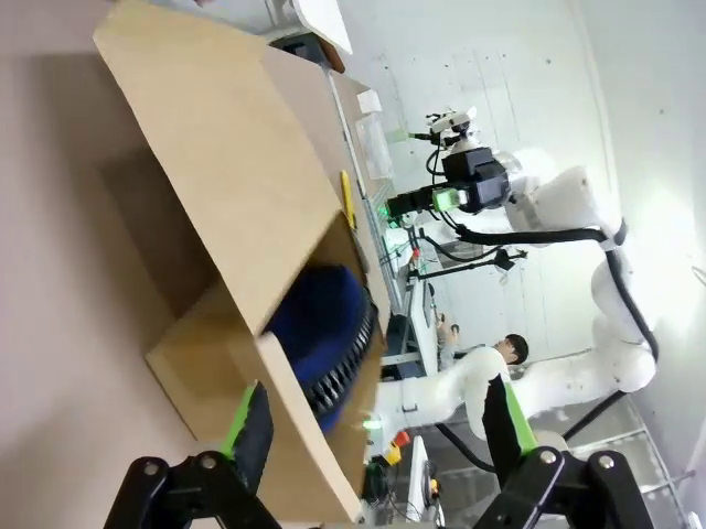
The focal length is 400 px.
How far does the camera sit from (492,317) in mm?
3668

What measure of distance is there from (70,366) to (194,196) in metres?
0.11

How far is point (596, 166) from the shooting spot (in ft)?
9.44

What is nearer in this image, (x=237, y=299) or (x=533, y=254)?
(x=237, y=299)

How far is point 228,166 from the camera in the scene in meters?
0.23

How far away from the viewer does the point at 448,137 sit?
59.8 cm

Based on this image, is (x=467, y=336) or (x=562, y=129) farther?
(x=467, y=336)

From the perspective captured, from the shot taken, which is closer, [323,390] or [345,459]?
[323,390]

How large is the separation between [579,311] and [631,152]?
5.437 feet

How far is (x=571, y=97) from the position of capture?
269.5 cm

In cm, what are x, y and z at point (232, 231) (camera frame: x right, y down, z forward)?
(-6.5, -2.1, 20.6)

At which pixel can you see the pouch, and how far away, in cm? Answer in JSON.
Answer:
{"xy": [321, 326], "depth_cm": 31.3}

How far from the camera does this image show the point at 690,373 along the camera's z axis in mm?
2007

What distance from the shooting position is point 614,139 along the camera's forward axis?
265.0 centimetres

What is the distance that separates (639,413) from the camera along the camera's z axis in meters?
2.73

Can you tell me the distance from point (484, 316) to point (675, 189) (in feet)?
7.05

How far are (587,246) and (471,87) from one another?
1736 millimetres

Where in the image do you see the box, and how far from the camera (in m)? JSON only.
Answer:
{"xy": [237, 236], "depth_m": 0.211}

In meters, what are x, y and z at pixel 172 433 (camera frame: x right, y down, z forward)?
(-0.119, 0.106, 0.229)
